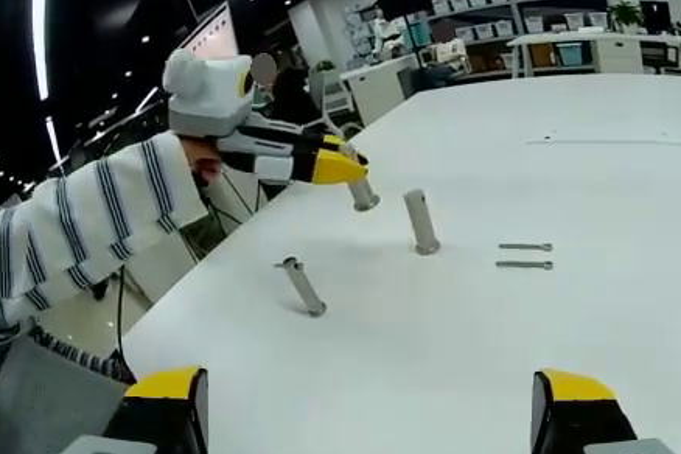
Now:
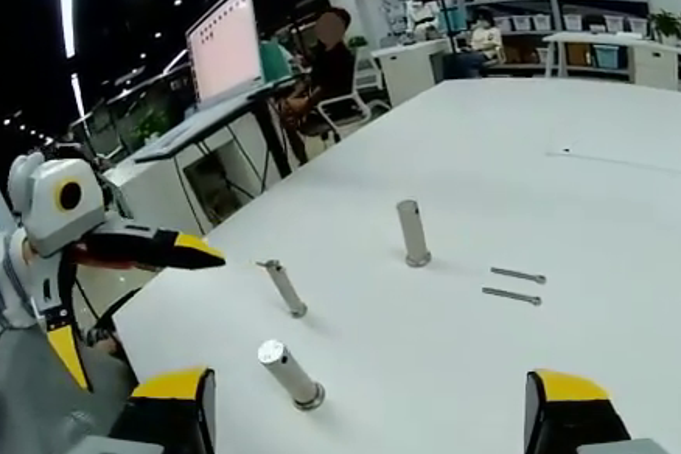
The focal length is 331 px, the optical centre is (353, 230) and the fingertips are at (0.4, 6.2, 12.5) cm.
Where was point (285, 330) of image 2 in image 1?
[303, 329]
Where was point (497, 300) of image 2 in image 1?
[508, 272]
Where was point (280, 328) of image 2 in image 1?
[298, 328]
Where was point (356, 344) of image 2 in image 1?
[378, 331]
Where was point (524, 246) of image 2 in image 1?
[526, 222]
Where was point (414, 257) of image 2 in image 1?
[423, 245]
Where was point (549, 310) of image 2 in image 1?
[559, 275]
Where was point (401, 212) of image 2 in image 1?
[409, 201]
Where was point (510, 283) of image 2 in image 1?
[519, 255]
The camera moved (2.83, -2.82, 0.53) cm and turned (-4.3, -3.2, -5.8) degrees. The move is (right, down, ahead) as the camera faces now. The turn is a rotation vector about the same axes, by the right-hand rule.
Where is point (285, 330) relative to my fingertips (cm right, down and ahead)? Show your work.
Same point in image 1: (303, 329)
Lens distortion: small
With the camera's turn undone = (303, 329) rotated by (4.3, 3.2, 5.8) degrees = (314, 297)
Disparity in y = 297 - 330 = -33 px
Pixels from centre = 297 - 230 = 67 px
Depth = (focal length * move down - pixels from centre * move ahead) / disparity = (331 * (-2.82) - 67 * 0.53) / (-33) = (-933.42 - 35.51) / (-33) = -968.93 / (-33) = 29.4 cm
Right of the camera ≈ -6.4 cm
Down from the camera ≈ 9.3 cm
Offset = (right, down, depth) - fingertips = (-6.4, 9.3, 29.4) - (0.4, 6.2, 12.5) = (-6.8, 3.1, 16.9) cm
Between the fingers? no
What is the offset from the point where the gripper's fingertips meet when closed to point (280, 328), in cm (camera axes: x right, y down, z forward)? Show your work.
Same point in image 1: (298, 328)
Lens distortion: small
With the camera's turn undone = (298, 328) rotated by (4.3, 3.2, 5.8) degrees = (310, 296)
Disparity in y = 296 - 328 = -32 px
Pixels from centre = 296 - 230 = 66 px
Depth = (focal length * move down - pixels from centre * move ahead) / disparity = (331 * (-2.82) - 66 * 0.53) / (-32) = (-933.42 - 34.98) / (-32) = -968.4 / (-32) = 30.3 cm
Right of the camera ≈ -7.0 cm
Down from the camera ≈ 9.4 cm
Offset = (right, down, depth) - fingertips = (-7.0, 9.4, 30.3) - (0.4, 6.2, 12.5) = (-7.4, 3.2, 17.8) cm
Between the fingers? no
